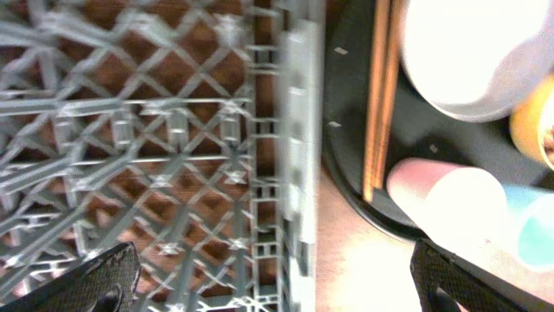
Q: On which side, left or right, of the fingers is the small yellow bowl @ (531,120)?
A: Should be right.
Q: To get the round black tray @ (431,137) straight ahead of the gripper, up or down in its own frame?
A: You'd move down.
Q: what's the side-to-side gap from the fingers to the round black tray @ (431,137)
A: Approximately 6.9 inches right.
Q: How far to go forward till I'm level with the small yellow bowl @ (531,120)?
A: Looks like 8.3 inches.
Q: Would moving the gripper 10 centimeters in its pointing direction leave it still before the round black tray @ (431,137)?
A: Yep.
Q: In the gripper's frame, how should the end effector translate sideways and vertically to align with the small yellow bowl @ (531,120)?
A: It's 10.6 inches right and 0.9 inches down.
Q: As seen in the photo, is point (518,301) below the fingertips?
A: Yep.
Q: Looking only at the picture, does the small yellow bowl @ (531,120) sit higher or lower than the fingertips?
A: In the picture, the small yellow bowl @ (531,120) appears higher than the fingertips.
